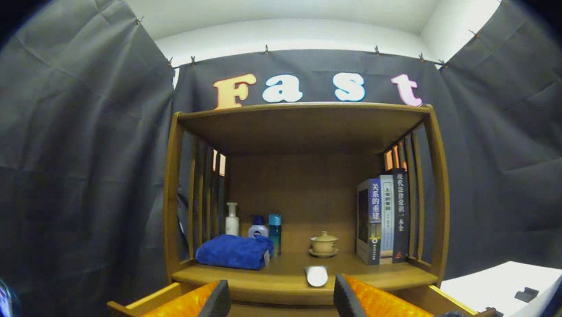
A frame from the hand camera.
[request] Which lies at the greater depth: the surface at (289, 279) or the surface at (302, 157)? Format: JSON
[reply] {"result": "surface at (302, 157)"}
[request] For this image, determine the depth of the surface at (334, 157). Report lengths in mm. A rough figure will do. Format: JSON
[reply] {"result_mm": 797}
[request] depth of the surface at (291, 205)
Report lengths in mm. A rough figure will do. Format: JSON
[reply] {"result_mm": 766}
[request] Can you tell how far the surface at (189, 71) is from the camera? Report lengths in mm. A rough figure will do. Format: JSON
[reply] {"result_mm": 1233}
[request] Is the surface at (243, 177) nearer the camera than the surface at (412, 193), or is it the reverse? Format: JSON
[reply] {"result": "surface at (412, 193)"}
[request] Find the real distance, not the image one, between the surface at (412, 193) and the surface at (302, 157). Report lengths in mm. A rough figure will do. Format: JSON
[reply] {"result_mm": 416}
